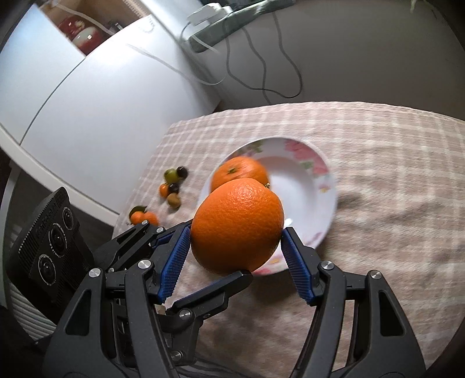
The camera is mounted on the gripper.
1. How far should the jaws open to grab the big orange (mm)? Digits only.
56
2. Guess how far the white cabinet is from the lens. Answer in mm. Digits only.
354
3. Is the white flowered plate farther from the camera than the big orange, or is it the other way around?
white flowered plate
